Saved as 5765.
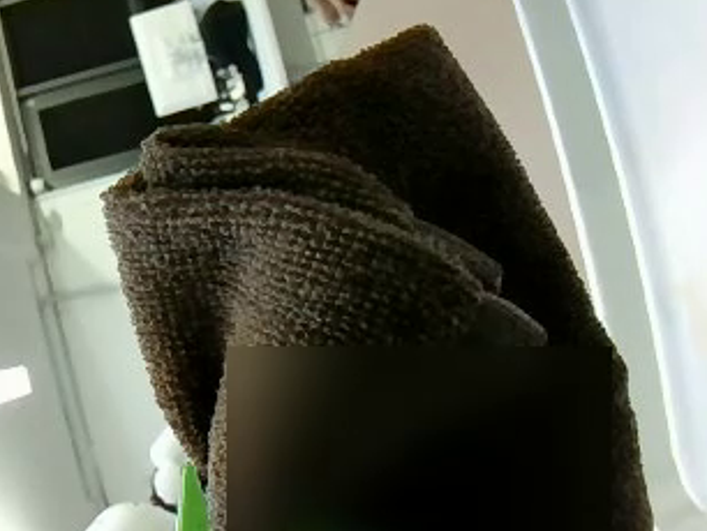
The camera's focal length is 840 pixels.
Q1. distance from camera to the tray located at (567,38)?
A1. roughly 0.45 metres

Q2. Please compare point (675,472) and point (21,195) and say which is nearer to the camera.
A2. point (675,472)

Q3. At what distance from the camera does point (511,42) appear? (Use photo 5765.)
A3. roughly 0.56 metres

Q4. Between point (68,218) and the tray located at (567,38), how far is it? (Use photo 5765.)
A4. roughly 5.67 metres

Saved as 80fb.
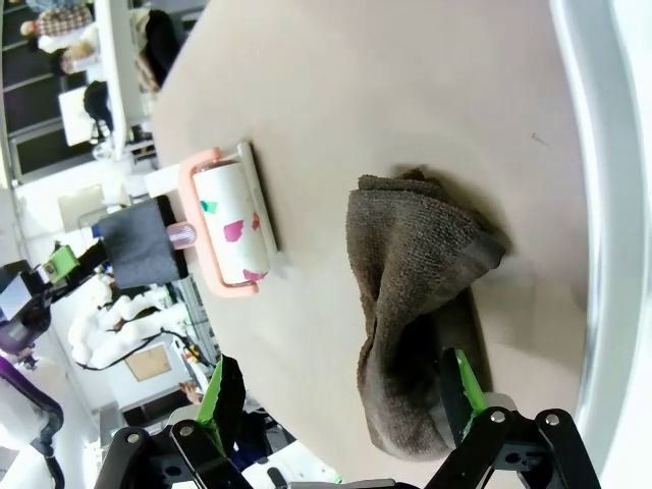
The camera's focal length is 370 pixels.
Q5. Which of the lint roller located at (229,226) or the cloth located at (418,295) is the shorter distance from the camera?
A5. the cloth

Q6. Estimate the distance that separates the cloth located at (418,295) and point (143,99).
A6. roughly 1.58 metres

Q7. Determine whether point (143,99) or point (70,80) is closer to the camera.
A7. point (143,99)

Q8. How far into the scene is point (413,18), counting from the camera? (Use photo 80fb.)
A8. roughly 0.15 metres

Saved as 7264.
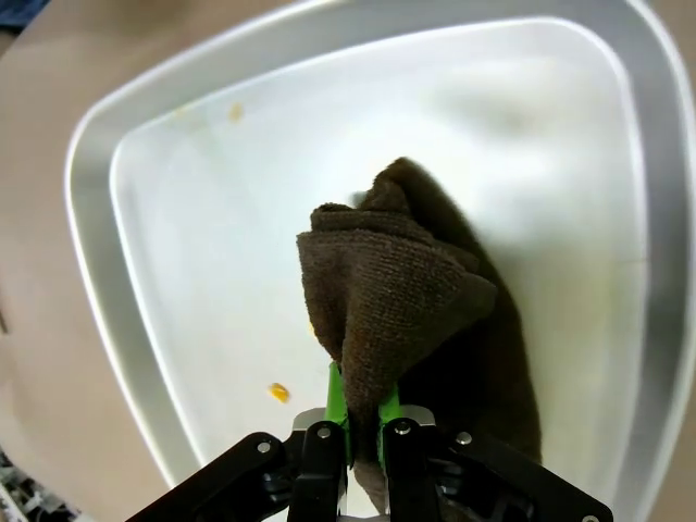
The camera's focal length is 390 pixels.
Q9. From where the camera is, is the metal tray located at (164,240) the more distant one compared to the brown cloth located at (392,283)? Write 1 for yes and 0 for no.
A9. 1

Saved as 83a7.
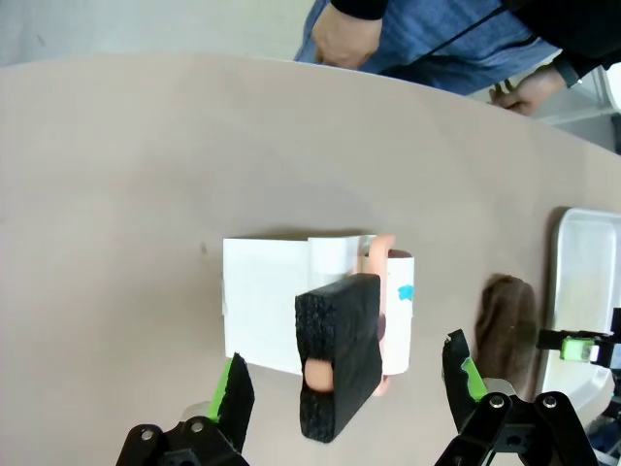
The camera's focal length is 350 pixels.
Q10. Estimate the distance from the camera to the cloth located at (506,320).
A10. roughly 0.39 metres

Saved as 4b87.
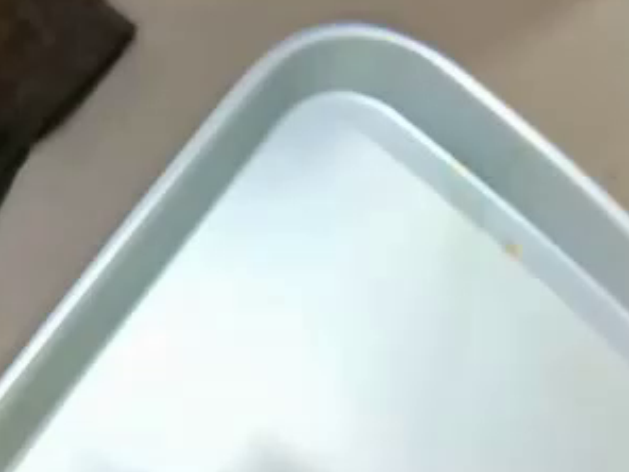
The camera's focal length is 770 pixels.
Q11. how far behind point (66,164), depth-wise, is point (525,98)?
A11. roughly 0.06 metres

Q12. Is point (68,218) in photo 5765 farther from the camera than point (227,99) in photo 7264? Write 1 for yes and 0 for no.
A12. 1

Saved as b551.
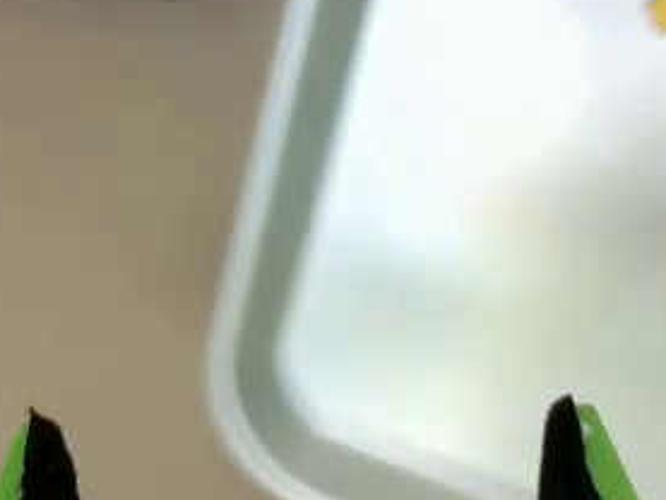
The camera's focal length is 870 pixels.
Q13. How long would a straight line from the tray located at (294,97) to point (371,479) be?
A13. roughly 0.13 metres

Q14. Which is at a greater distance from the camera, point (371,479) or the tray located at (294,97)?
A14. point (371,479)

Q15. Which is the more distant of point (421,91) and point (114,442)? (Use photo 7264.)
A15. point (114,442)

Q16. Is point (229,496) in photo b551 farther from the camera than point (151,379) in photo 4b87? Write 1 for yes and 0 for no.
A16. 1

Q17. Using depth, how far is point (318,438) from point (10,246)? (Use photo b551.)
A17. roughly 0.14 metres

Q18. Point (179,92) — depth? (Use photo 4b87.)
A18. roughly 0.27 metres

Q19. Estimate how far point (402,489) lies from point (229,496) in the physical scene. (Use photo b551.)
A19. roughly 0.07 metres

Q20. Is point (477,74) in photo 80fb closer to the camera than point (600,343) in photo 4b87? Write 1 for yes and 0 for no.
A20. 1

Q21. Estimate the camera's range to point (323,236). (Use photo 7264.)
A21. roughly 0.12 metres

